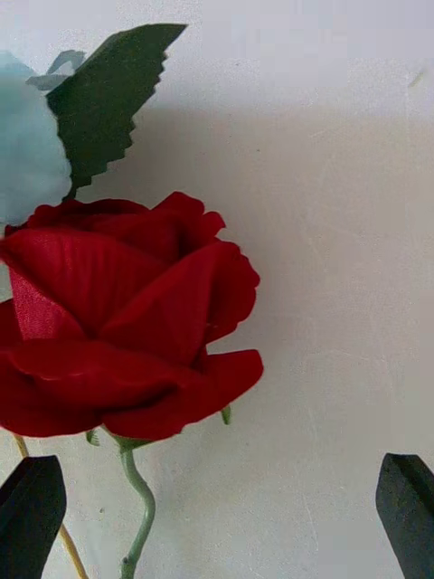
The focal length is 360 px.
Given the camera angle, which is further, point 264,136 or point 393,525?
point 264,136

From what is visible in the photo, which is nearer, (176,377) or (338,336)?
(176,377)

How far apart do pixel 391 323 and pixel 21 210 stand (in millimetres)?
128

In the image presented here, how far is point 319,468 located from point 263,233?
94 millimetres

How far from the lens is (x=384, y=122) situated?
13.4cm

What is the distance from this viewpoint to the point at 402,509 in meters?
0.087

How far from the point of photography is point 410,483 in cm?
8.4

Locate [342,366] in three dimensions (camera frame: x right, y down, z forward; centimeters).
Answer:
(5.0, 2.9, 13.6)

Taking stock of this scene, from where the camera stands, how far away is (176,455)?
0.146 metres

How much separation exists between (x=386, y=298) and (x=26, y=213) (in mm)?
123

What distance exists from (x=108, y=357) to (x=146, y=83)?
74 mm

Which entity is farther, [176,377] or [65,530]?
[65,530]

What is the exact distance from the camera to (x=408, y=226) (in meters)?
0.132

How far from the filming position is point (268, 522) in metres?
0.140

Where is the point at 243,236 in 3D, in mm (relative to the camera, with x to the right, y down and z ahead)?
(12, -22, 142)

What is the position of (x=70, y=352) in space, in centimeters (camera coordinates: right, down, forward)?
(-3.2, 1.4, 7.9)

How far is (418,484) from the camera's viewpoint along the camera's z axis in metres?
0.083

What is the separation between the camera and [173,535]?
0.147m

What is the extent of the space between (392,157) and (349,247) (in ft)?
0.123

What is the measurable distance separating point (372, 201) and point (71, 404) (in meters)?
0.123

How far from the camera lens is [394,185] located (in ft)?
0.438
